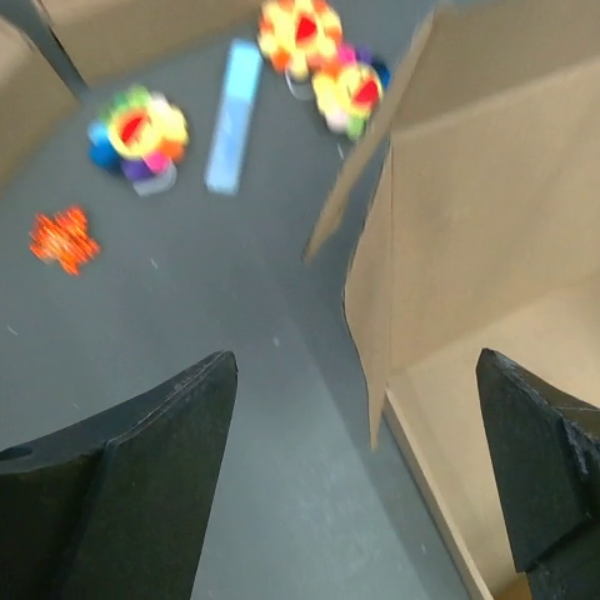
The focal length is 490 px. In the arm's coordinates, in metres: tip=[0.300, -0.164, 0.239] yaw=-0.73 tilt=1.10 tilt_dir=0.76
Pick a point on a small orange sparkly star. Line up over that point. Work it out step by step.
Small orange sparkly star: at (60, 238)
Where the gripper would land: (314, 392)
Gap right in the image ≈ -0.183 m
Gap up in the image ≈ 0.106 m
Image right, in the arm's axes = (cos(yaw), sin(yaw)) = (cos(-0.73), sin(-0.73)) = (0.745, -0.667)
Image up, in the arm's axes = (-sin(yaw), cos(yaw)) = (0.667, 0.745)
Move = gap right × image right + gap up × image up = -0.183 × (0.745, -0.667) + 0.106 × (0.667, 0.745) = (-0.066, 0.201) m
New position = tip + move = (0.300, -0.164) + (-0.066, 0.201) = (0.234, 0.037) m
Distance to move = √((-0.066)² + 0.201²) = 0.212 m
Lined up before moving (within 0.02 m)? 0.212 ≥ 0.02, so no
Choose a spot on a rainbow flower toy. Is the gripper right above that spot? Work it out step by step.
Rainbow flower toy: at (138, 138)
Where the gripper would land: (314, 392)
Gap right in the image ≈ -0.133 m
Gap up in the image ≈ 0.180 m
Image right, in the arm's axes = (cos(yaw), sin(yaw)) = (cos(-0.73), sin(-0.73)) = (0.745, -0.667)
Image up, in the arm's axes = (-sin(yaw), cos(yaw)) = (0.667, 0.745)
Move = gap right × image right + gap up × image up = -0.133 × (0.745, -0.667) + 0.180 × (0.667, 0.745) = (0.021, 0.223) m
New position = tip + move = (0.300, -0.164) + (0.021, 0.223) = (0.321, 0.059) m
Distance to move = √(0.021² + 0.223²) = 0.224 m
Lined up (within 0.02 m)? 0.224 ≥ 0.02, so no
